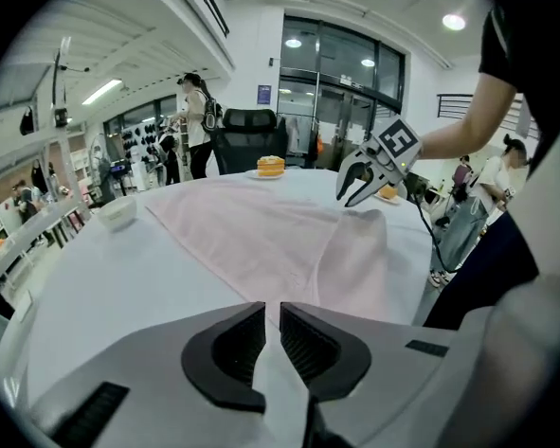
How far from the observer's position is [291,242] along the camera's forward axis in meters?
0.224

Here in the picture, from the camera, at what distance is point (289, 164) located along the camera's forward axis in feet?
11.789

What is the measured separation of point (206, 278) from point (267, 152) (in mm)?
955

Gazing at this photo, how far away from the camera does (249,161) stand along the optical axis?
90.9 cm

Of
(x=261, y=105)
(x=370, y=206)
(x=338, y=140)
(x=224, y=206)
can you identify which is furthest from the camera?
(x=338, y=140)

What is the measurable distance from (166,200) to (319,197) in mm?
445

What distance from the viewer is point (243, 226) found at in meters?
0.252

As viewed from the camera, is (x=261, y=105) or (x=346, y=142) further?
(x=346, y=142)

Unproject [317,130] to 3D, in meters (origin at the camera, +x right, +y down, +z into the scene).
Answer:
(0.956, -2.342, 3.183)

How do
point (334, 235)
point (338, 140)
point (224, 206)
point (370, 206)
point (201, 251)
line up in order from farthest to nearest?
point (338, 140), point (370, 206), point (224, 206), point (334, 235), point (201, 251)

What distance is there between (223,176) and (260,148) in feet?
1.608

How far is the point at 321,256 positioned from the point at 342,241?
2.32 inches

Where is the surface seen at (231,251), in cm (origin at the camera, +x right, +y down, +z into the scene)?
(-7.0, 4.0, 19.7)

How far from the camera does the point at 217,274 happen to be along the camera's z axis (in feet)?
0.534

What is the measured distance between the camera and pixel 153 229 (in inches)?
8.82

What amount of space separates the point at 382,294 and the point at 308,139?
12.771ft

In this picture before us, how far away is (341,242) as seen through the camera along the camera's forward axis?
0.771ft

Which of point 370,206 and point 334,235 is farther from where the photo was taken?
point 370,206

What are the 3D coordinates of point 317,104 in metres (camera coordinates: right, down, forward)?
(0.949, -2.932, 2.902)

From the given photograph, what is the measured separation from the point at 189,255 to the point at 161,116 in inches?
185.00

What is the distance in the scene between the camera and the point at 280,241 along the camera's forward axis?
0.225 meters

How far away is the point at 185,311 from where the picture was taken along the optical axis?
118mm

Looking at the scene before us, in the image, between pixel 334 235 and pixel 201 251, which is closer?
pixel 201 251
